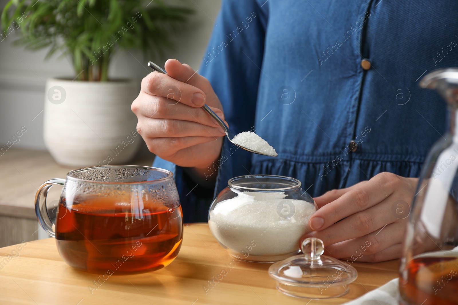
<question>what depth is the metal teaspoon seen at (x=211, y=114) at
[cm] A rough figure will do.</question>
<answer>The camera is 60 cm from the metal teaspoon seen at (x=211, y=114).</answer>
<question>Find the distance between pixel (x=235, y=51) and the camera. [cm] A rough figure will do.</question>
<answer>Around 82 cm.</answer>
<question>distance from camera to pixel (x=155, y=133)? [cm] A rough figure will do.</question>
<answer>62 cm or so.</answer>
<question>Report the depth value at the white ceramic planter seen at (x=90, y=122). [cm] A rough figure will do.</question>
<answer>Somewhere near 120 cm.</answer>
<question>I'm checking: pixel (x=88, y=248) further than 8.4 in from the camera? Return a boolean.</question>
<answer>True</answer>
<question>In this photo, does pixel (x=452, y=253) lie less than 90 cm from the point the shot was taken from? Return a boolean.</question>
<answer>True</answer>
